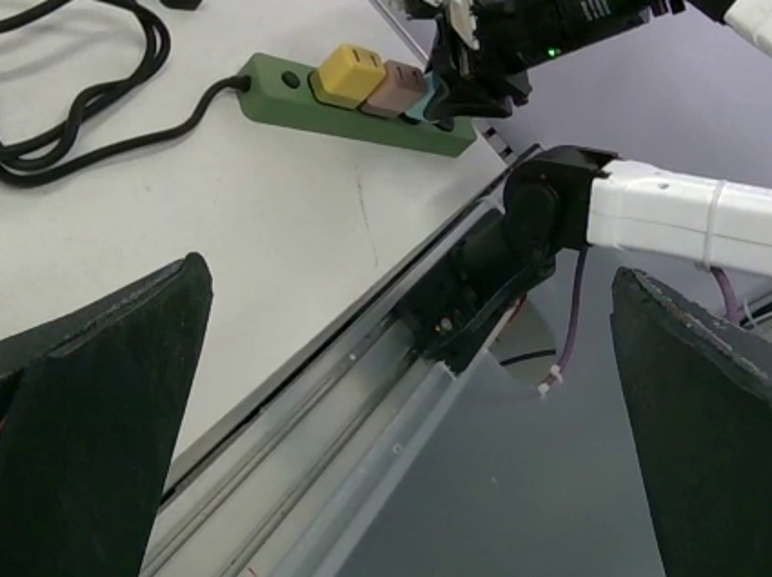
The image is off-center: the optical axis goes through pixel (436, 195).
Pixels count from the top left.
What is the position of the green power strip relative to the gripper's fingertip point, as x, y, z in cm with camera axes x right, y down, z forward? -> [-11.1, -8.9, 38.0]
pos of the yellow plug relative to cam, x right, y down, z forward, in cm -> [-6.3, -9.3, 53.8]
